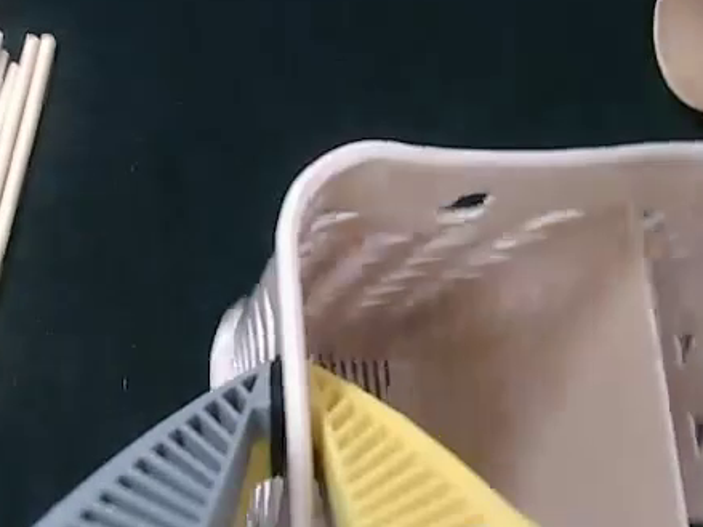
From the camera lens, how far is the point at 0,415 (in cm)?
26.1

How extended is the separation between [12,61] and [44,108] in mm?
26

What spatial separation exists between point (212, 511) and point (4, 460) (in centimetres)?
20.3

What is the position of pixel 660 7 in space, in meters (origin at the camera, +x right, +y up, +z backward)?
(0.138, 0.115, -0.331)

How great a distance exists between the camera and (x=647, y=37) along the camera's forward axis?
1.087 ft

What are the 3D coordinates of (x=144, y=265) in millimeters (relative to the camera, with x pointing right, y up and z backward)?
(-81, -1, -282)

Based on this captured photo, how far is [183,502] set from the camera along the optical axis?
90 mm

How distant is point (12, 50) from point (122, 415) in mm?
159

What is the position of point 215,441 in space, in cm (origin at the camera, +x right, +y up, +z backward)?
(-2.0, -2.6, -10.6)

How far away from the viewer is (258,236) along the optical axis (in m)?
0.290

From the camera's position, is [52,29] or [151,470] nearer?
[151,470]

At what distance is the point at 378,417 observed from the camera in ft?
0.370

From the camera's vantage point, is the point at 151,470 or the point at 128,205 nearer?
the point at 151,470

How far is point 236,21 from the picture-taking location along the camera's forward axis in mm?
312

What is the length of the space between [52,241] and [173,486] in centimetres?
21.2

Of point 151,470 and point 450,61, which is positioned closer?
point 151,470

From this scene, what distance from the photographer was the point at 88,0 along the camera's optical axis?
0.307 m

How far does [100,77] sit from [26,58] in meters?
0.031

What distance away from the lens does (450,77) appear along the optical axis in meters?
0.316

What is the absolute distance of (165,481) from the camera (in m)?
0.095

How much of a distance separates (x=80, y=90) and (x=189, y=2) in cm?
6.1
